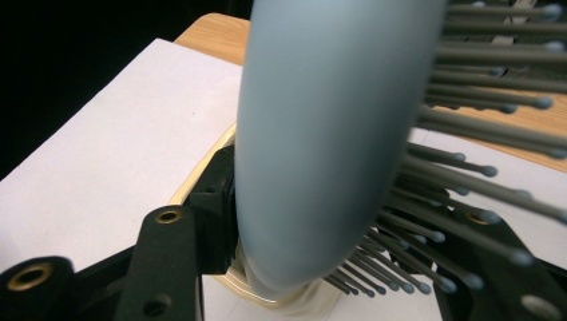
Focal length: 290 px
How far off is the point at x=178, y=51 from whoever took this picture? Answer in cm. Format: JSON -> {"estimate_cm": 40.4}
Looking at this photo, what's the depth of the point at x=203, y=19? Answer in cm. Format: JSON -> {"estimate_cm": 47.2}
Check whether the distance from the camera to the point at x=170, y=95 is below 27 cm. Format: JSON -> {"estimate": false}
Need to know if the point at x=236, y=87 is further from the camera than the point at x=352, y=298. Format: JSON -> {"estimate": true}
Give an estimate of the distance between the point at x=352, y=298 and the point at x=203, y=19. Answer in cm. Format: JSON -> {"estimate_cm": 45.9}
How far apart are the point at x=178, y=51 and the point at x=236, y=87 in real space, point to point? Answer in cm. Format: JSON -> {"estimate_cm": 13.1}
